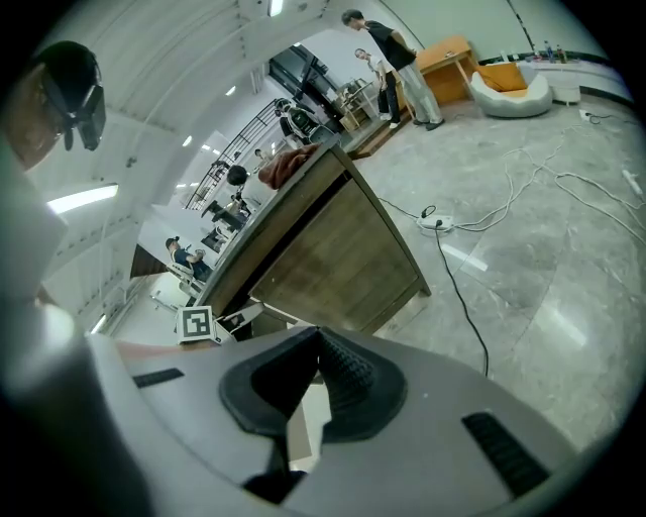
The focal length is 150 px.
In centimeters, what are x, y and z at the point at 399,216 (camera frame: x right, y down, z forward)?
(60.1, -28.5, 107.9)

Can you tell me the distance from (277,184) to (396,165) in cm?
178.8

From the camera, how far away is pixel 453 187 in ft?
2.71

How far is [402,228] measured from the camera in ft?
3.26

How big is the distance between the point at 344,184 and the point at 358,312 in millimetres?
412

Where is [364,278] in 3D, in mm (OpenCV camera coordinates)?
(128, 72, 433)

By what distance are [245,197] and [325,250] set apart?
1562 mm

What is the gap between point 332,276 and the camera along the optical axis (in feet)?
1.29

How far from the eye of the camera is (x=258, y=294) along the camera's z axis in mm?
356

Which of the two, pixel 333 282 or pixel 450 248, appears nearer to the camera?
pixel 333 282

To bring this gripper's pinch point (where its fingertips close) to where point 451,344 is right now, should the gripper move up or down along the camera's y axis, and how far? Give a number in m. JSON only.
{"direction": "down", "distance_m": 0.317}

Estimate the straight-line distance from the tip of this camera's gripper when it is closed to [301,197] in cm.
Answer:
24.6

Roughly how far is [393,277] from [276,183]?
1.451ft

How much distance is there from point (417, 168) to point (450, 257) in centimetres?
106.6

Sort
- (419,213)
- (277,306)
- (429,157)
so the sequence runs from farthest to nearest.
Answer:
1. (429,157)
2. (419,213)
3. (277,306)

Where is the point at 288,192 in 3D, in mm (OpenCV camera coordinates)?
(-62, -117, 274)

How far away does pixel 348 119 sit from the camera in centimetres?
330.0

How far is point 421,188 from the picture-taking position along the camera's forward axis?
1054 millimetres

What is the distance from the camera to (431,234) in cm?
79.7

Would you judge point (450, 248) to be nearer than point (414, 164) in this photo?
Yes

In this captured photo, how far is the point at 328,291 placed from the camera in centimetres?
41.4

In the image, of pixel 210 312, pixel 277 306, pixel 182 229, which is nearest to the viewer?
pixel 210 312

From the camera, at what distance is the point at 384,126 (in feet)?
7.35

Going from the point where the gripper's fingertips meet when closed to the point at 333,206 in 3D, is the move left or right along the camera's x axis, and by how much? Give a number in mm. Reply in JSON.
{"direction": "right", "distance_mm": 34}

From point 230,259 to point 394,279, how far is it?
482 millimetres

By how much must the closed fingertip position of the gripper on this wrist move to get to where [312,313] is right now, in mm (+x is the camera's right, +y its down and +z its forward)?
(-19, 126, 329)

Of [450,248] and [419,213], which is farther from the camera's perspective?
[419,213]
